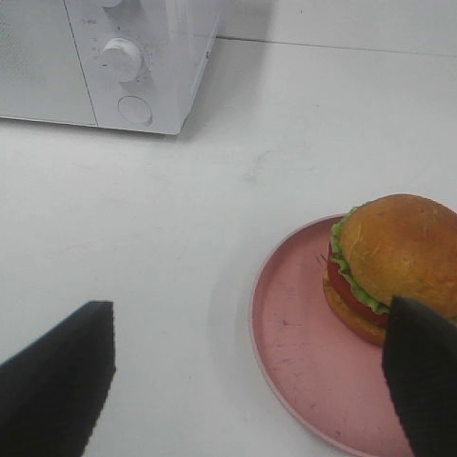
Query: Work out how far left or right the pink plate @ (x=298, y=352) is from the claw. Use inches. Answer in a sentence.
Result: The left/right gap between the gripper fingers and the pink plate @ (x=298, y=352) measures 1.6 inches to the right.
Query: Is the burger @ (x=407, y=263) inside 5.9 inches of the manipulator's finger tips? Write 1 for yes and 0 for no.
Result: 0
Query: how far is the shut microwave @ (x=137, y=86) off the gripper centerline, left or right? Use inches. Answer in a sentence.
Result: To line the gripper up with the shut microwave @ (x=137, y=86), it needs to move 4.2 inches to the left.
